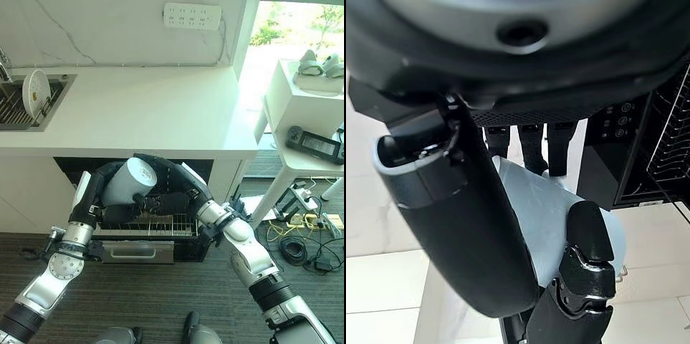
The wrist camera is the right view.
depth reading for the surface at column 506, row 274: 0.074 m
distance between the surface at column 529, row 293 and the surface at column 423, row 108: 0.076 m
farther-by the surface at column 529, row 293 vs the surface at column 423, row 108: 0.031 m
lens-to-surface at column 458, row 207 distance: 0.061 m
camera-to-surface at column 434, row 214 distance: 0.059 m
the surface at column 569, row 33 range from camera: 0.044 m
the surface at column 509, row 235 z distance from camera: 0.073 m
